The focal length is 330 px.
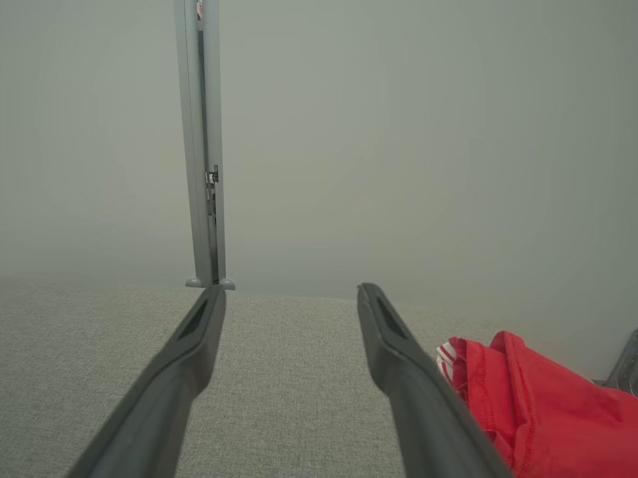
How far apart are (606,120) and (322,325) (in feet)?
2.127

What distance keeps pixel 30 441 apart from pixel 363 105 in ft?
2.138

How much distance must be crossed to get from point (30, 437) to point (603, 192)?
0.915 metres

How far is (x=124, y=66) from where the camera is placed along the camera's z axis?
23.66 inches

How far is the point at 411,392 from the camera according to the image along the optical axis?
70 mm

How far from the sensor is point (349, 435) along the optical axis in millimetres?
237

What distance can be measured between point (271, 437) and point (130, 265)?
658 millimetres

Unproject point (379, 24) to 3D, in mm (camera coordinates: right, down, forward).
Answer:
(101, -366, 597)

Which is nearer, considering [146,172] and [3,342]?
[3,342]

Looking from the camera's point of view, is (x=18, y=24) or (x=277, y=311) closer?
(x=277, y=311)

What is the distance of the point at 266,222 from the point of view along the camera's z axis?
714 millimetres

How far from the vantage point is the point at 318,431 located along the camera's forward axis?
23.7cm

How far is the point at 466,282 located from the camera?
2.446 feet

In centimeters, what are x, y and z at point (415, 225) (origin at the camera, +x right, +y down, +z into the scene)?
(19.8, -2.7, 70.8)

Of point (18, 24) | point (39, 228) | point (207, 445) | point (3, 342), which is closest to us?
point (207, 445)

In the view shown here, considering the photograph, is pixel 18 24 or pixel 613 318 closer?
pixel 18 24

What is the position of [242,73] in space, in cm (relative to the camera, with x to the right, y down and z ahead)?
(-14.4, -30.8, 62.3)

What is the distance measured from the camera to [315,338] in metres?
0.356

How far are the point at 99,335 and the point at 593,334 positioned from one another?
976 mm

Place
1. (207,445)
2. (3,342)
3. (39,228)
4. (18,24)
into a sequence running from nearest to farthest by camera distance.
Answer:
(207,445)
(3,342)
(18,24)
(39,228)

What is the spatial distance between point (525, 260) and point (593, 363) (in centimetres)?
34.2

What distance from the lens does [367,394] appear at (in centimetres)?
28.1

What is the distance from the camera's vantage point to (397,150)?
662mm
